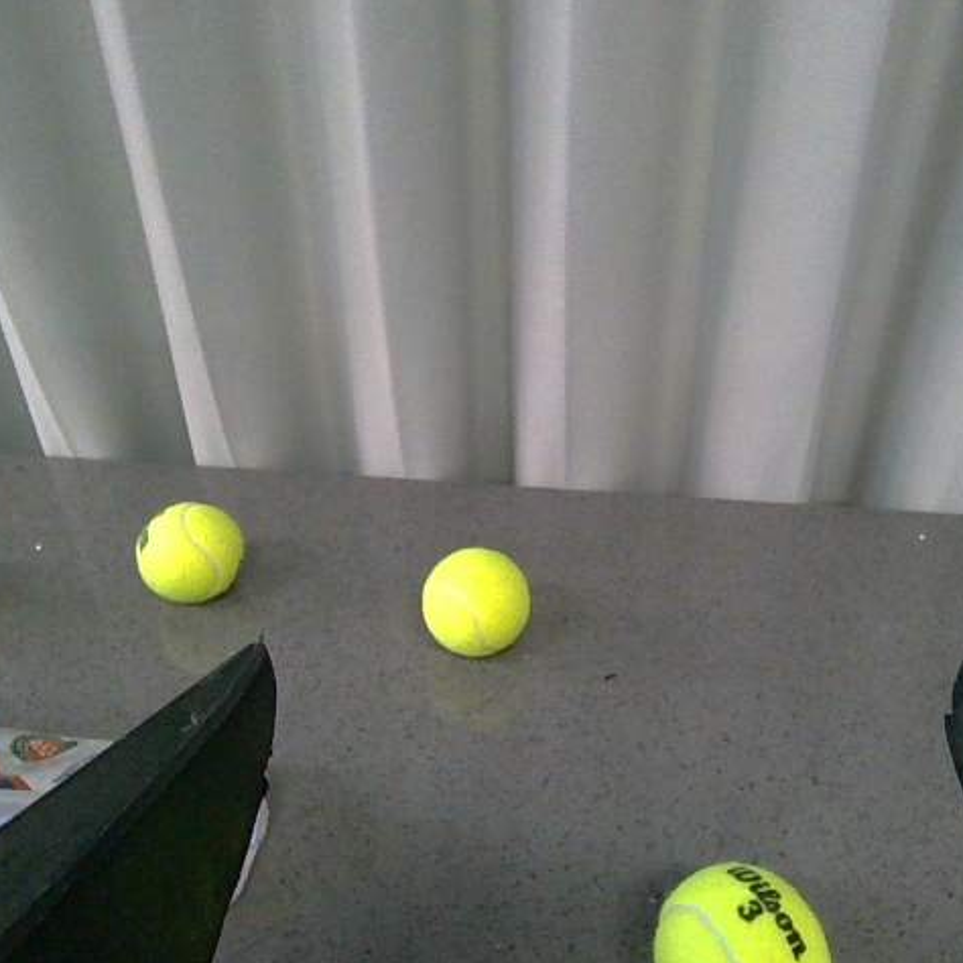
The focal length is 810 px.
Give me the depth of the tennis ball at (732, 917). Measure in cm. 31.1 centimeters
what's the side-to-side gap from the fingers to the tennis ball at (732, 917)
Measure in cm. Right: 6.9 centimeters
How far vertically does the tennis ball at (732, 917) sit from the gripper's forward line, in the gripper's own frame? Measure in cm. Down: 22.9 centimeters
